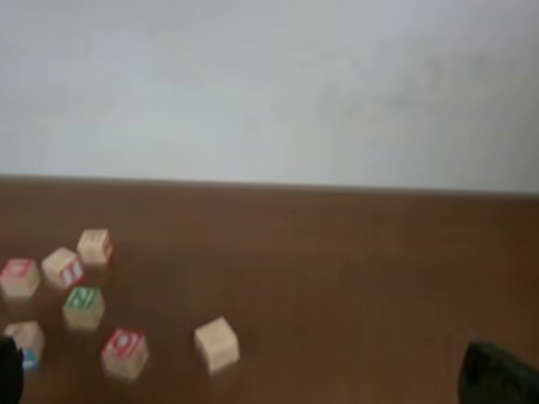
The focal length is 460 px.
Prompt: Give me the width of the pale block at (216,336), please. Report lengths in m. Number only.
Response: 0.034

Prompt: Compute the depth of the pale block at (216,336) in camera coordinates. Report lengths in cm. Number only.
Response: 42.5

